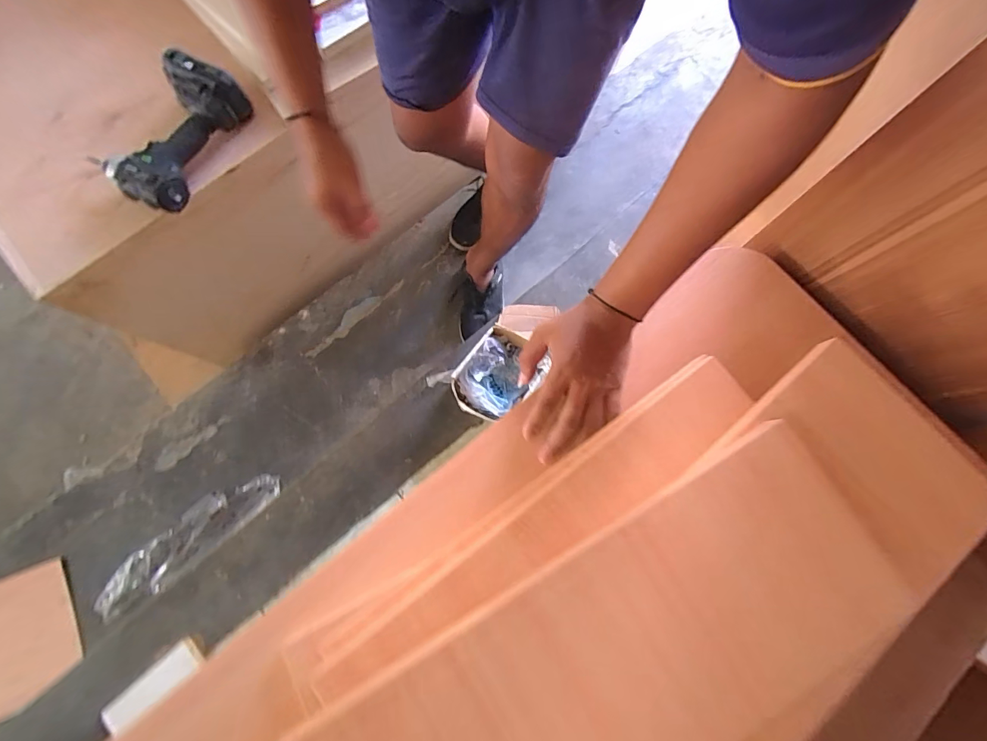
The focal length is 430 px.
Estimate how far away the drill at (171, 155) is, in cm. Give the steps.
Edge pixels: (219, 67), (129, 197)
Physical span ≈ 25.1 cm
Apparent span = √((219 - 129)² + (197 - 67)²) = 158 px
Depth = focal length · physical span / apparent span = 430 · 25.1 / 158 = 68.3 cm
